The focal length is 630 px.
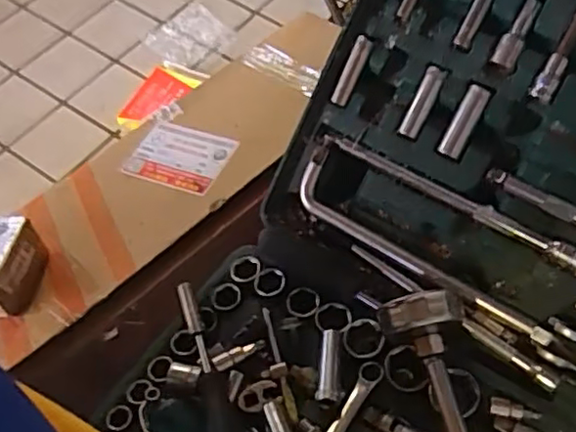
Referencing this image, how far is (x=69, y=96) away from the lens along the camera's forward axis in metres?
2.050

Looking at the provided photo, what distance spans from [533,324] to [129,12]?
2.070 metres

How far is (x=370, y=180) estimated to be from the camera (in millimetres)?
571

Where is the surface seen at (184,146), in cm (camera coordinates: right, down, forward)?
(-16.9, -11.5, 109.1)

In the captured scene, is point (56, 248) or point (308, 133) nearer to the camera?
point (308, 133)

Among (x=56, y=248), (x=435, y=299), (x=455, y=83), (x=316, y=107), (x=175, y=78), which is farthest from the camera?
(x=175, y=78)

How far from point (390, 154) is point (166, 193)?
54.5 centimetres

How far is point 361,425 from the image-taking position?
0.491 m

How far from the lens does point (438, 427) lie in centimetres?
48.1

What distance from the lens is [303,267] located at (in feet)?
1.880

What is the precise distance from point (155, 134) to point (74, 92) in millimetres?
1067

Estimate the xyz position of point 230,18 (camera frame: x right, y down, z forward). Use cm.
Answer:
(-18.9, -67.6, 224.6)

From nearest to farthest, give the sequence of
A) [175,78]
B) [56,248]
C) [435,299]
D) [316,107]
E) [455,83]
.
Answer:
[435,299]
[455,83]
[316,107]
[56,248]
[175,78]

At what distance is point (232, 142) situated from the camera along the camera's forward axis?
3.512 feet

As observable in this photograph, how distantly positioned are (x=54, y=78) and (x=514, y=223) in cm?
187.4

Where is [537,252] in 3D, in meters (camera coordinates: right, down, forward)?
(0.210, 0.031, 0.512)

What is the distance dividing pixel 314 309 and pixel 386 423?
4.57 inches

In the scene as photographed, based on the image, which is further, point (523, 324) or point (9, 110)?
point (9, 110)

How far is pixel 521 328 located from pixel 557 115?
0.592ft

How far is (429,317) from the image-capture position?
466 mm

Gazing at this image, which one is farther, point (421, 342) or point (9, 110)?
point (9, 110)

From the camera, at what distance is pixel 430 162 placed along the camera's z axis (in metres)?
0.549

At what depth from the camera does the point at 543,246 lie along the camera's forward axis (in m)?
0.505
